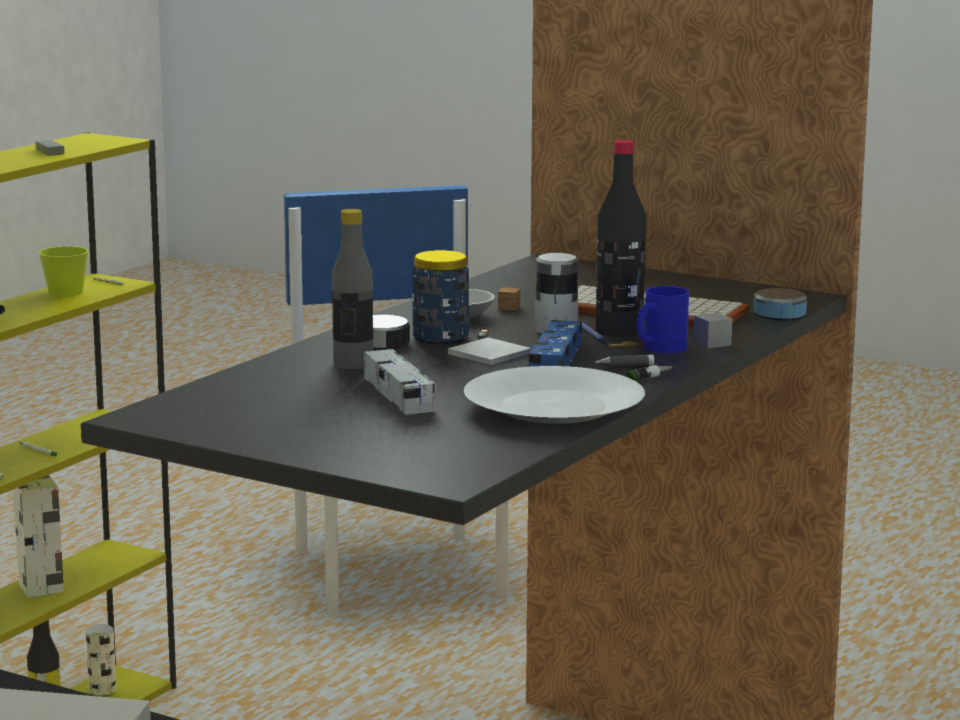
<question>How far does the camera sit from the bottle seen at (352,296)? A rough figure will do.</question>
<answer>10 ft, roughly.</answer>
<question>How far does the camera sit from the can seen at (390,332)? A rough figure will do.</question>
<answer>10 ft, roughly.</answer>
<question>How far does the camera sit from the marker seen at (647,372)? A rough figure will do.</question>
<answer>10 ft, roughly.</answer>
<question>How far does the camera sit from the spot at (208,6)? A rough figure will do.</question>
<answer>24 ft, roughly.</answer>
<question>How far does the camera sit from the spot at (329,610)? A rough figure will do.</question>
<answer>15 ft, roughly.</answer>
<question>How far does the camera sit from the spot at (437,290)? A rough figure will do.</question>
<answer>10 ft, roughly.</answer>
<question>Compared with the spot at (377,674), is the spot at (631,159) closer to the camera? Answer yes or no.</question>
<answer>yes</answer>
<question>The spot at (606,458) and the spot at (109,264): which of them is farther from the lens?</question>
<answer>The spot at (109,264), it's more distant.</answer>
